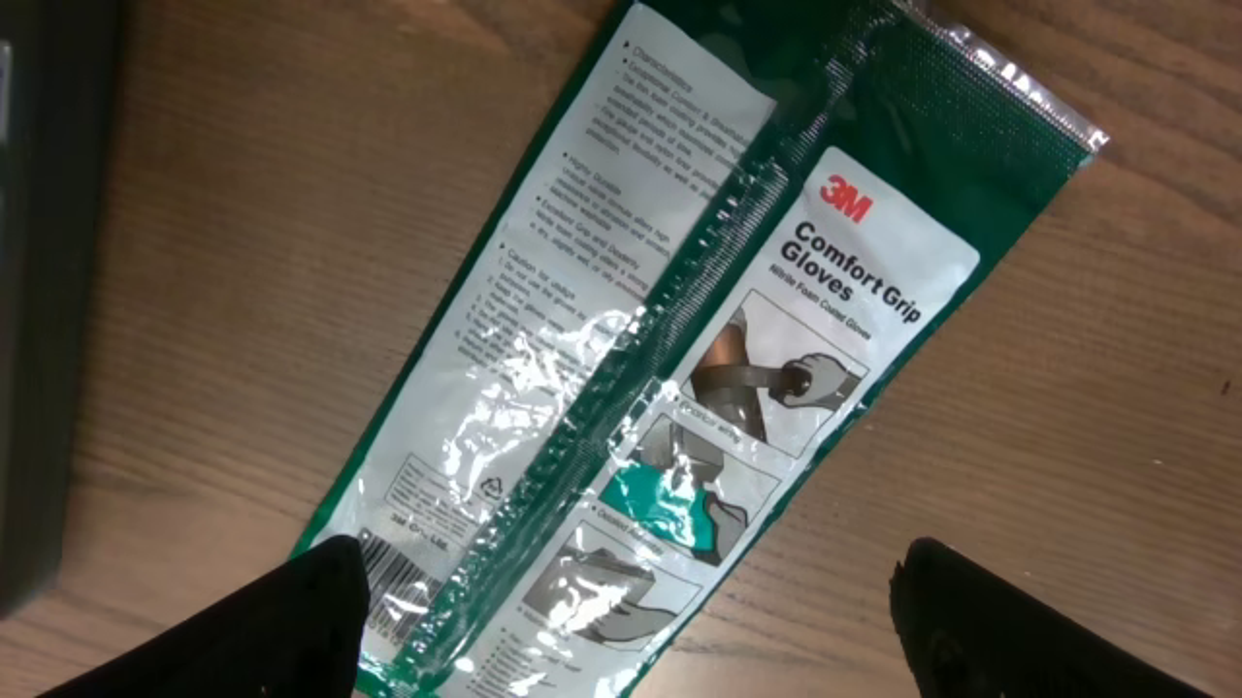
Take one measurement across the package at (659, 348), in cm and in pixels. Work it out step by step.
Real span ~ 13.1 cm
Endpoints: (496, 208), (806, 475)
Span in the image = sqrt((806 - 496)**2 + (475 - 208)**2) = 409 px
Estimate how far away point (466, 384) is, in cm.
20.4
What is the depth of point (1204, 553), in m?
0.224
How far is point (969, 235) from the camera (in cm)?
18.6
